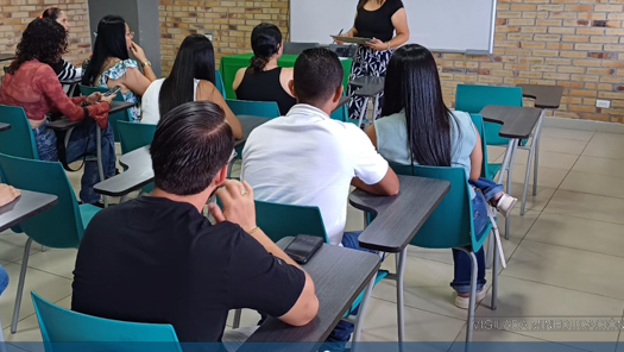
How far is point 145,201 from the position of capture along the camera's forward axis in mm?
1308

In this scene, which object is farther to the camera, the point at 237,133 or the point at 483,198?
the point at 237,133

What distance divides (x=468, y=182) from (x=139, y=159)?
1.35 m

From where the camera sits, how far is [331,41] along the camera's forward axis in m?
7.36

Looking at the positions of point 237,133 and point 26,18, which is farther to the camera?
point 26,18

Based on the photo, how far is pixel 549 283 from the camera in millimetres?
3164

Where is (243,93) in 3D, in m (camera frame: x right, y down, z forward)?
(-0.42, -0.51, 3.85)

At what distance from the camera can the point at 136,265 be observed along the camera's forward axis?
49.2 inches

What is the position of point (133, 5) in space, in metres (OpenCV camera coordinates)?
(-2.31, -2.21, 7.97)

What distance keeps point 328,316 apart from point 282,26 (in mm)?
6527

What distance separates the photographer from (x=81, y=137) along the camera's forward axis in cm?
371

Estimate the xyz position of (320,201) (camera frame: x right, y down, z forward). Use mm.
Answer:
(25, 82, 2065)

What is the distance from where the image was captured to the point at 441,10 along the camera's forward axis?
6640mm

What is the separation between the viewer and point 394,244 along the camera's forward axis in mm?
1744

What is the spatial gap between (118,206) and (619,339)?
2.22 metres

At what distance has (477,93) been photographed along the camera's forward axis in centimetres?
425

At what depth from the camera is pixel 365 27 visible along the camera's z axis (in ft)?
16.8

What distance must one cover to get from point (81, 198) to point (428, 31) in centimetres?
427

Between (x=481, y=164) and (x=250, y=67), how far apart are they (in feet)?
5.33

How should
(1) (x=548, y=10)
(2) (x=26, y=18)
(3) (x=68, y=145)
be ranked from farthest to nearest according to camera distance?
(2) (x=26, y=18)
(1) (x=548, y=10)
(3) (x=68, y=145)

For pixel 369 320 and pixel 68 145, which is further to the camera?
pixel 68 145

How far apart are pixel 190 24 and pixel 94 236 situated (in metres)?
7.28

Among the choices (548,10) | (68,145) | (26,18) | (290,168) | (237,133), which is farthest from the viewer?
(26,18)
